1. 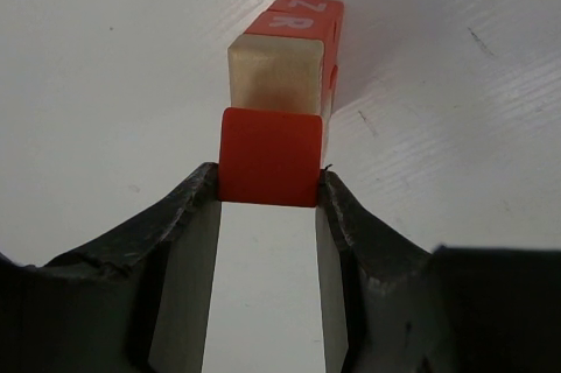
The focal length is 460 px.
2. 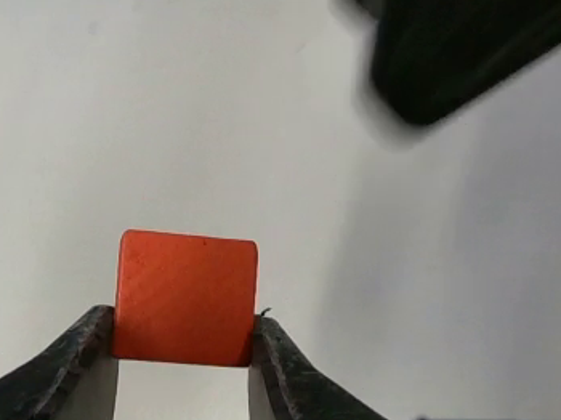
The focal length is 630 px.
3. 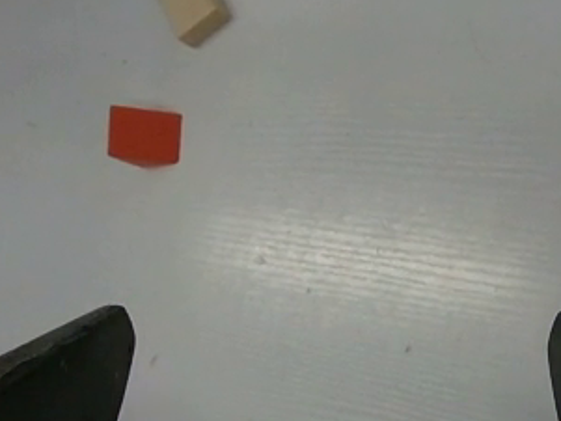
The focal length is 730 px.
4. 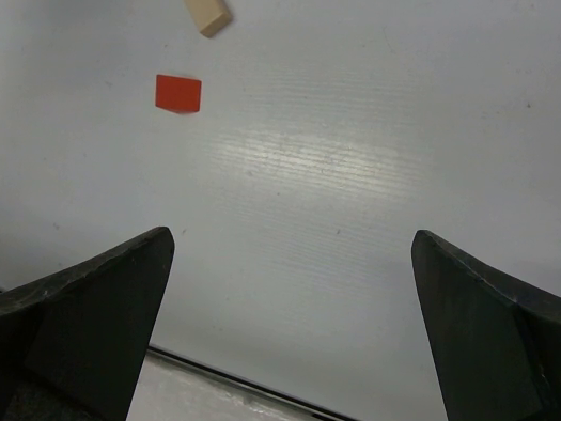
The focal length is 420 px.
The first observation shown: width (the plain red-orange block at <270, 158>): 1.1 inches.
